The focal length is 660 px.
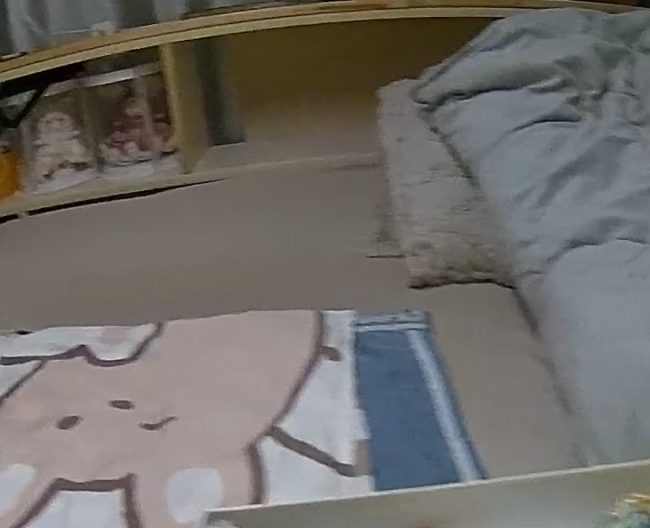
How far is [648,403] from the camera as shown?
42.6cm

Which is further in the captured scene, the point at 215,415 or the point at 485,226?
the point at 485,226

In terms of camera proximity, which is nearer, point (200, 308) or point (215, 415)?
point (215, 415)

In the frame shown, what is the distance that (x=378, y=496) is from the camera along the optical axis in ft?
1.23

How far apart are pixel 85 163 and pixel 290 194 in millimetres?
464

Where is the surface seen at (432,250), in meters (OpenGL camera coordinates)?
(0.129, 0.019, -0.798)

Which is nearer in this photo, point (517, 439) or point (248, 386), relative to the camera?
point (517, 439)

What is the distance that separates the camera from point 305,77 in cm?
137.5

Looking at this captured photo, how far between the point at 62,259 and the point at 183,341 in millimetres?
405

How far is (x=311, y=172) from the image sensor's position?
115.0cm

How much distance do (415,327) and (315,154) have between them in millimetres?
644

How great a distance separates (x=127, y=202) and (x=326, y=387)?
2.397 ft

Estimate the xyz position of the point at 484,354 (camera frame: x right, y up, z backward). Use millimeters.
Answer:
(159, -85, -643)

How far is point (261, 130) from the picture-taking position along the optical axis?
141.6 centimetres

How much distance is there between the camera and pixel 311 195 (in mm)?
1070

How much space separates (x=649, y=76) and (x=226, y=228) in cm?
63.7

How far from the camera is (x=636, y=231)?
1.902ft

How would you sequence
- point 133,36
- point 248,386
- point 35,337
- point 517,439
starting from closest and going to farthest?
point 517,439 → point 248,386 → point 35,337 → point 133,36

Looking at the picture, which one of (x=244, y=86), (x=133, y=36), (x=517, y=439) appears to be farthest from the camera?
(x=244, y=86)

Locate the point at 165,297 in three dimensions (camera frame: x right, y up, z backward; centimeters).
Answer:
(-19.6, -3.8, -80.5)

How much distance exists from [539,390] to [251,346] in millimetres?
274

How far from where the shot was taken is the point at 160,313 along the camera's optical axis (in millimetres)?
763

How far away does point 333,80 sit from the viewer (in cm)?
137.3
